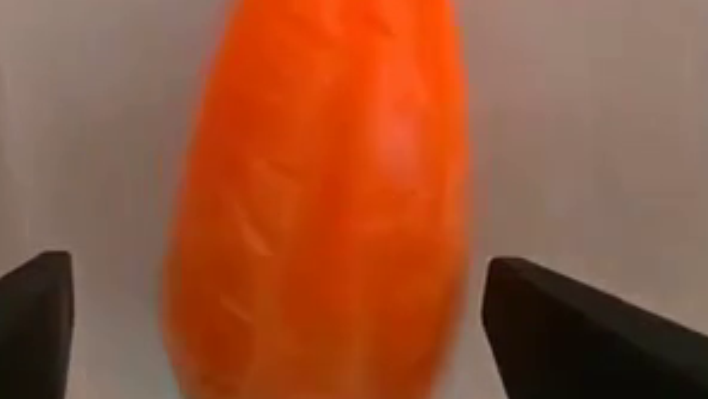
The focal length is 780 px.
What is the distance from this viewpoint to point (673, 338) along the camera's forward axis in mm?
88

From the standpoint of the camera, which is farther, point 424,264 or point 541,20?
point 541,20

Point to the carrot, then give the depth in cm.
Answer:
[321, 252], 9.2 cm

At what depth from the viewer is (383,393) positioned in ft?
0.322

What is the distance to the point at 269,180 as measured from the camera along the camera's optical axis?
0.301ft

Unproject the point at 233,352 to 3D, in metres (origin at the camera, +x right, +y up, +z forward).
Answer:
(-0.015, -0.019, 0.096)

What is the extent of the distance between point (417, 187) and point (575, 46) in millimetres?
46

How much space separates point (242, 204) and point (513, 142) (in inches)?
2.06

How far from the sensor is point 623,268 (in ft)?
0.436

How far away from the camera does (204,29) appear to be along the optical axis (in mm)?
122

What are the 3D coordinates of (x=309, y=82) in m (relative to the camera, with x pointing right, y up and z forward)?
(-0.005, 0.014, 0.090)

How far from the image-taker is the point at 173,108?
124 millimetres

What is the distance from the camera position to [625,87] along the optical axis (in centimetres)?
12.7

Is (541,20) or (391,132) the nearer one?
(391,132)

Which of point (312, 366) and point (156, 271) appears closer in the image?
point (312, 366)

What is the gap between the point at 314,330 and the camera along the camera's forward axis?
0.094m

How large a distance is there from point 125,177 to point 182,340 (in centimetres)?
3.8
